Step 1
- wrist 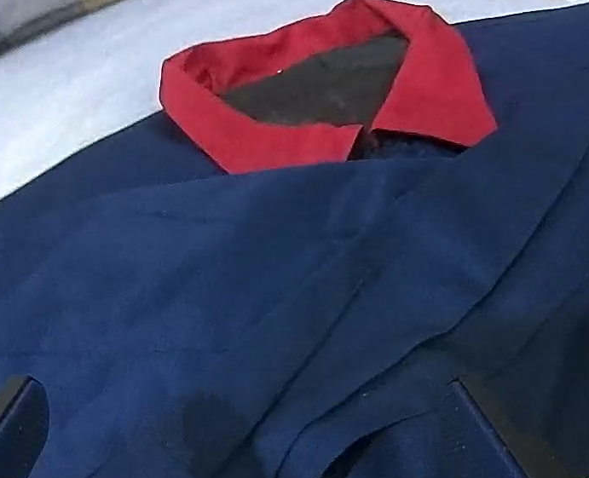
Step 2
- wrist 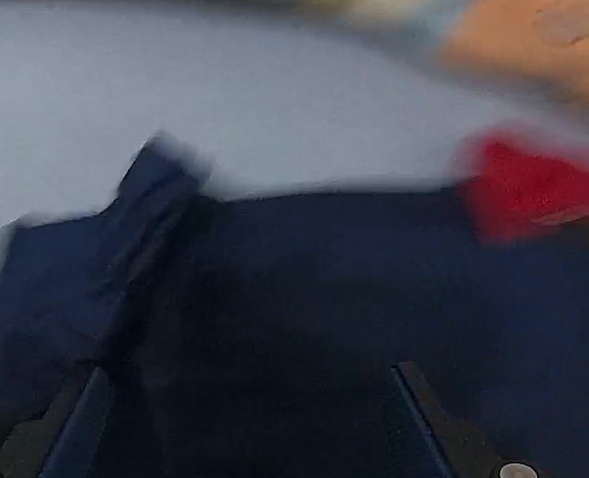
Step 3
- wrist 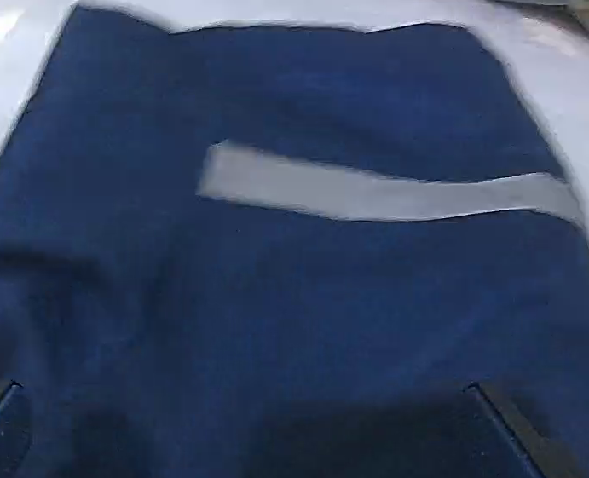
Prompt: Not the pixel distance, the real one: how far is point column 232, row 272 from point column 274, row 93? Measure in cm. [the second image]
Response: 11.4 cm.

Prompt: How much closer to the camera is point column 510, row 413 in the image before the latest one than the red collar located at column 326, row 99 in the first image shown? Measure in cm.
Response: 12.7 cm.

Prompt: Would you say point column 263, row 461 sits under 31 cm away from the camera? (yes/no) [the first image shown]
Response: Yes.

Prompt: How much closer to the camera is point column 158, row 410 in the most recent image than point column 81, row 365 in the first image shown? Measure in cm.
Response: 2.8 cm.

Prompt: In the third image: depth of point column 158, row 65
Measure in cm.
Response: 24.3 cm.

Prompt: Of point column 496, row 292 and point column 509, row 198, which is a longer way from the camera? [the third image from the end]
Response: Point column 509, row 198.

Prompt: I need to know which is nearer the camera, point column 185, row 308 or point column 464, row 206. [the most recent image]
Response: Point column 185, row 308.

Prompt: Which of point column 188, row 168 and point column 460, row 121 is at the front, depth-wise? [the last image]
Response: Point column 188, row 168.

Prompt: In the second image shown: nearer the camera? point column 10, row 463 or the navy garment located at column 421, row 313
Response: Point column 10, row 463.

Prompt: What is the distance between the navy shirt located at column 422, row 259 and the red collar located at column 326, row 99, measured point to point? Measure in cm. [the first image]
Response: 12.5 cm.

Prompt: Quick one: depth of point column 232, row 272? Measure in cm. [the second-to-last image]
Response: 16.6 cm.

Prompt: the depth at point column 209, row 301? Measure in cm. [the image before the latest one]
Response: 15.8 cm.

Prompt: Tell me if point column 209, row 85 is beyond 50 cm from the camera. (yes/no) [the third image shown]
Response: No.

